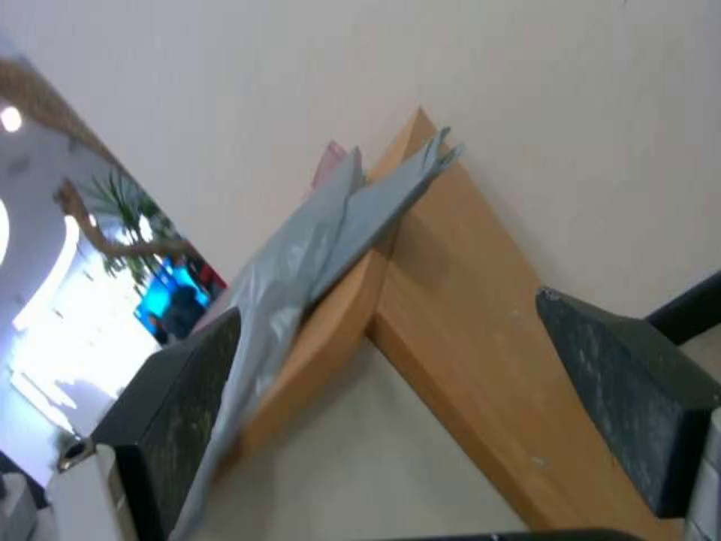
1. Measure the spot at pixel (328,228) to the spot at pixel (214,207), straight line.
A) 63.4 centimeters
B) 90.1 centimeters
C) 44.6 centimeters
C) 44.6 centimeters
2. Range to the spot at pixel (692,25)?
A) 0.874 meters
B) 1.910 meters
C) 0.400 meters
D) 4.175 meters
C) 0.400 meters
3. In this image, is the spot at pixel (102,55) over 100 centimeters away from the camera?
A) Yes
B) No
B) No
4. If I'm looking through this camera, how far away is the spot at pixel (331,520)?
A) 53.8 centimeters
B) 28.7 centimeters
B) 28.7 centimeters
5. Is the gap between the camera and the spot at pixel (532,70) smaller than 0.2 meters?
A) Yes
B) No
B) No
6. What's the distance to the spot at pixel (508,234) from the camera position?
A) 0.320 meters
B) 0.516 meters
B) 0.516 meters
